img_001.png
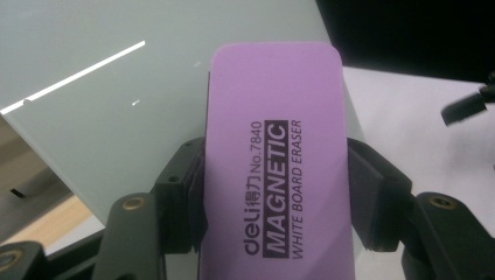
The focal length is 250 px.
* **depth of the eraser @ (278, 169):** 86 mm.
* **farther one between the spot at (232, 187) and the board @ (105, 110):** The board @ (105, 110).
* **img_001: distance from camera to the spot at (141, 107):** 142 mm.
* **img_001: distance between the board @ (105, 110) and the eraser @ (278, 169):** 100 mm.
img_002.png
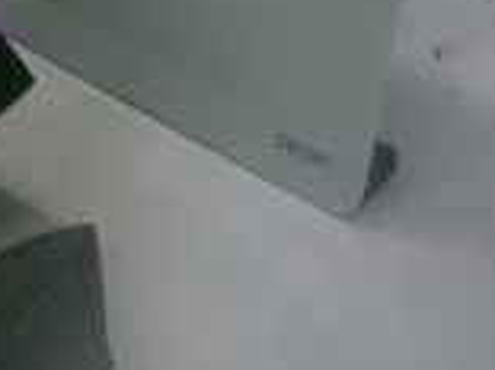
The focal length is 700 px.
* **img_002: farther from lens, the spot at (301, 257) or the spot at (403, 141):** The spot at (403, 141).
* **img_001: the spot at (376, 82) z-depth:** 491 mm.
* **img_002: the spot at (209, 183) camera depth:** 212 mm.
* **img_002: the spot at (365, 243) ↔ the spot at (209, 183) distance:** 54 mm.
